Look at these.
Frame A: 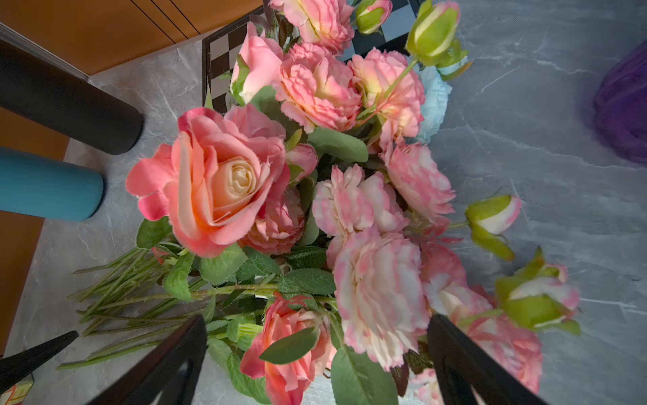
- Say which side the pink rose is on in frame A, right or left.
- Left.
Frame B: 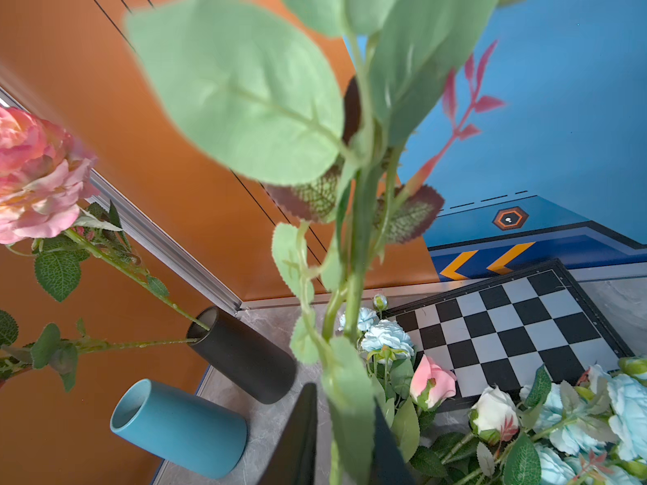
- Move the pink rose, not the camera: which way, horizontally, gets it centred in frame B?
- Right.
